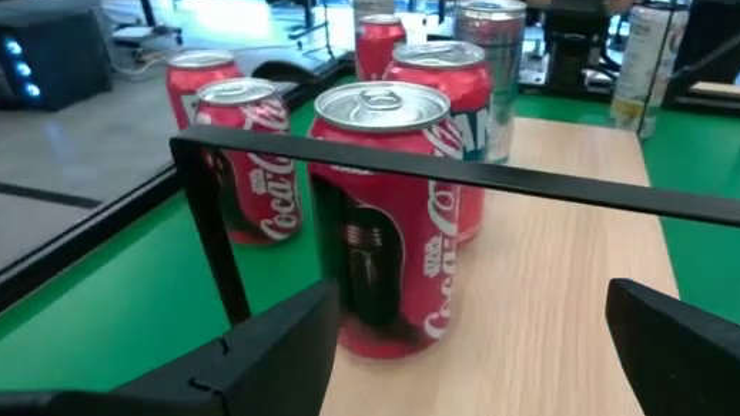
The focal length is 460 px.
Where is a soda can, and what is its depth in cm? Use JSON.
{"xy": [201, 66], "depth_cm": 38.7}
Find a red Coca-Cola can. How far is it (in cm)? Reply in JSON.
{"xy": [385, 212], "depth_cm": 17.8}
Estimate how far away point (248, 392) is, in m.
0.06
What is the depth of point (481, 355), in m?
0.23
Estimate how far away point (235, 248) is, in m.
0.38
